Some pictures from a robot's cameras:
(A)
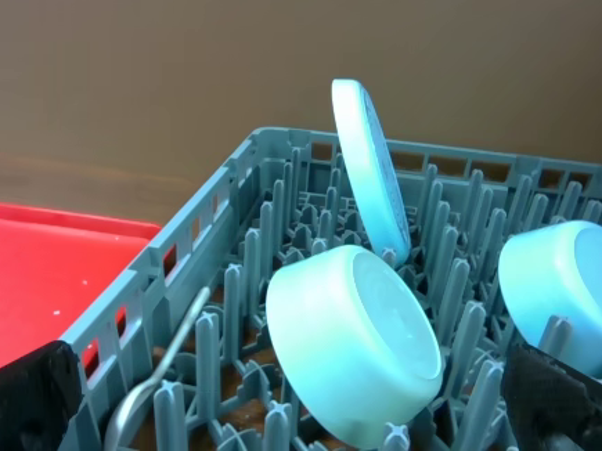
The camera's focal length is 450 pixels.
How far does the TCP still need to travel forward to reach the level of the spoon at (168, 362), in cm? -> 16.2 cm
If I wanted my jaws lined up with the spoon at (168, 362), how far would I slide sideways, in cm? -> left: 8.6 cm
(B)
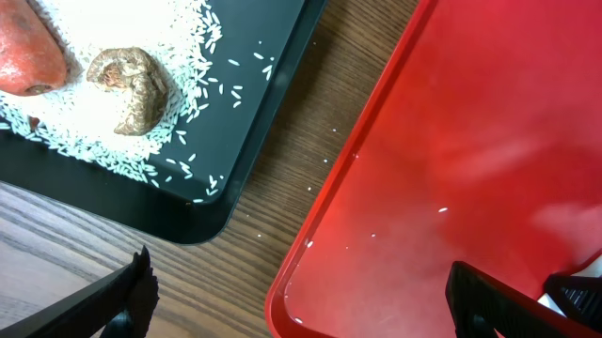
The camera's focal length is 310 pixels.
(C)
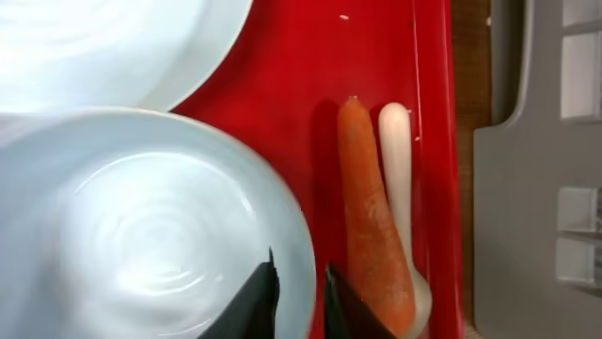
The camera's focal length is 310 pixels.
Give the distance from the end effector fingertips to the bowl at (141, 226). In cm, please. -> 7.4 cm
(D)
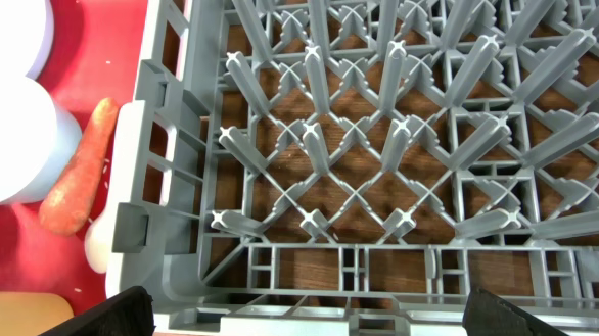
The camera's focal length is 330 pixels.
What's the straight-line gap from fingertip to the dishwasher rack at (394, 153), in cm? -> 14.6 cm
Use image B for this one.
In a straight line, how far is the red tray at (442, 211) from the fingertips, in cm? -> 17.3 cm
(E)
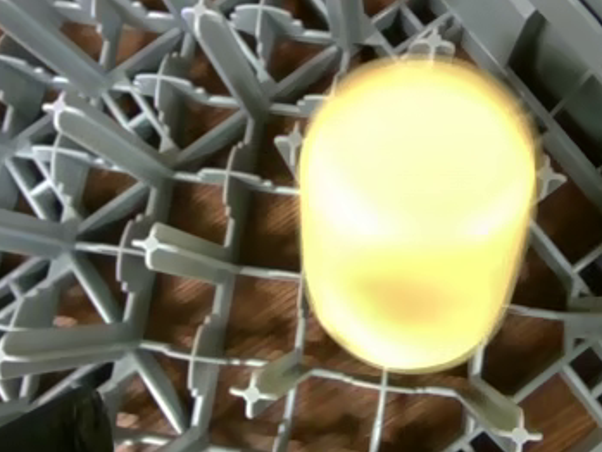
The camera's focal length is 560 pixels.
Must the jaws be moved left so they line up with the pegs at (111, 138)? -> yes
